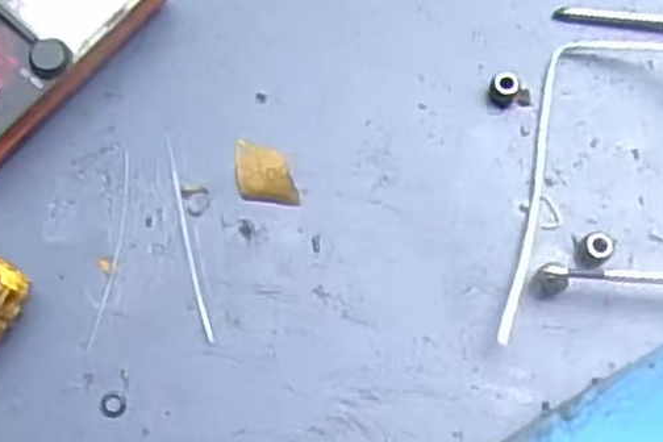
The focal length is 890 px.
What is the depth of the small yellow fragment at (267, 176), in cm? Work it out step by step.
Edges: (237, 140), (299, 205)
True span ≈ 4.6 cm
Span in pixels = √((299 - 237)² + (205 - 140)²) = 90 px
Depth = focal length × true span / span in pixels = 890 × 4.6 / 90 = 45.5 cm
